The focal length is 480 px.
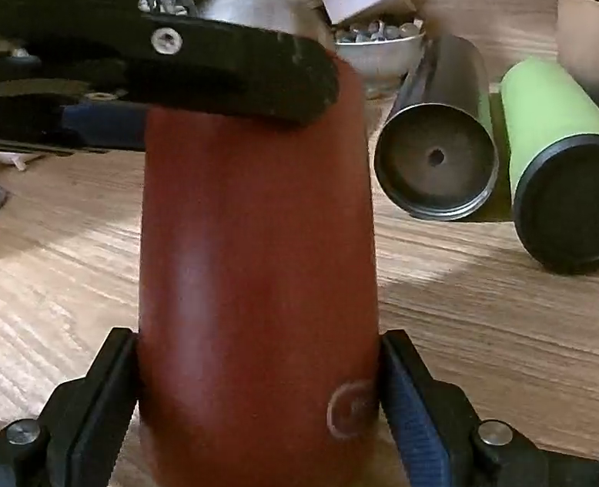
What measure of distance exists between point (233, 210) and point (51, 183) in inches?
12.50

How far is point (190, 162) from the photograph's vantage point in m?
0.100

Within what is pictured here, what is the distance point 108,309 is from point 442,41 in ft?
0.999

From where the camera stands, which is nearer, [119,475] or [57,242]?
[119,475]

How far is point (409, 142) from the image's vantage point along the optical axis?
233 mm

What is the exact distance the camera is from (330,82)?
9.8 cm

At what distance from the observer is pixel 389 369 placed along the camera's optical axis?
11.0 centimetres

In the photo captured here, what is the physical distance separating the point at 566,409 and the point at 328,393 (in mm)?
96

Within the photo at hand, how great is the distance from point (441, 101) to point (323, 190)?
0.147m

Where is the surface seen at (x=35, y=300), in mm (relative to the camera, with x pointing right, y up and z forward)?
(-136, -31, 219)

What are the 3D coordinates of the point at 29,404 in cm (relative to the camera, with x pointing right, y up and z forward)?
(-10.6, -6.6, 16.1)

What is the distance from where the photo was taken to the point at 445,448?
0.077 meters

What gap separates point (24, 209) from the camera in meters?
0.313

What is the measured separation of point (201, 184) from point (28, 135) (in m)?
0.076

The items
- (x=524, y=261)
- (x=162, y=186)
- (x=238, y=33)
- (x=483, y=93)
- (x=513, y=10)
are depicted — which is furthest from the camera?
(x=513, y=10)

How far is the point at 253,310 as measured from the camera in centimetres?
9.7

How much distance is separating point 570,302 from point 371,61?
308mm

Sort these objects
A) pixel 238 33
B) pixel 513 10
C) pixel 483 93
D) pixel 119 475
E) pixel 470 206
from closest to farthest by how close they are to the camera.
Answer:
1. pixel 238 33
2. pixel 119 475
3. pixel 470 206
4. pixel 483 93
5. pixel 513 10

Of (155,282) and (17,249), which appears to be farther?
(17,249)

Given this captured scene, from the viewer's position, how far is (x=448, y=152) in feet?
0.752

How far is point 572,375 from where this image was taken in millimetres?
148

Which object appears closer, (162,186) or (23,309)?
(162,186)

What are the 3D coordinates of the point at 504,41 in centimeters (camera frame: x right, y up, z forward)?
(21.6, 20.3, 42.7)
